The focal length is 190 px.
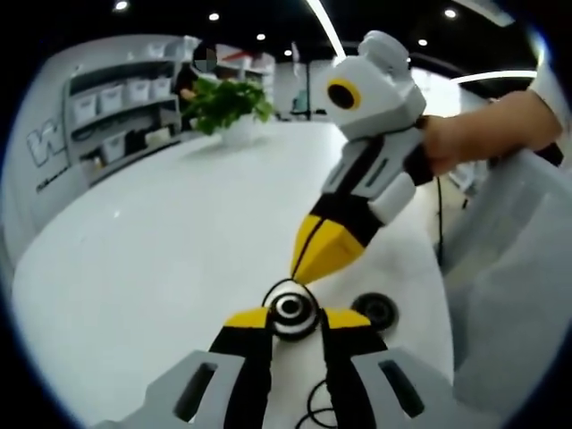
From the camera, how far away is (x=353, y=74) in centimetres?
9.3

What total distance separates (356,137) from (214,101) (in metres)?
0.611

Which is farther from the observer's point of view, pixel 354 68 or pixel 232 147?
pixel 232 147

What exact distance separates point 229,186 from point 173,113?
2783 mm

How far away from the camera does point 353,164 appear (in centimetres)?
14.0

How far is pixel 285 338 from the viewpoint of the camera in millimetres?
118

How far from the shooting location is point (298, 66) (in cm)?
151.6

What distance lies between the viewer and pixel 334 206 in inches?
5.11

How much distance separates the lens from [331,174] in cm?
15.8

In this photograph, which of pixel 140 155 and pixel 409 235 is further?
pixel 140 155

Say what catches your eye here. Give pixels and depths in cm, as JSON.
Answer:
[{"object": "shiny metal wheel", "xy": [290, 308], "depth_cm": 12.9}]

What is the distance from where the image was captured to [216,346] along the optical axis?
0.064 m

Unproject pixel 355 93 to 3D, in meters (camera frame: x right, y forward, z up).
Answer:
(0.043, 0.103, 0.085)

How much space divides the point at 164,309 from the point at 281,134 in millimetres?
941

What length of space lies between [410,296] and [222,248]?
213 millimetres

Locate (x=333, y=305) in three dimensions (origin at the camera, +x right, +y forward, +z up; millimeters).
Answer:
(37, 151, -75)

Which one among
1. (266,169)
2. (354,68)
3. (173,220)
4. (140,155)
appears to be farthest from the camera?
(140,155)

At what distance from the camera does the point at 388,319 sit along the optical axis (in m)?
0.116
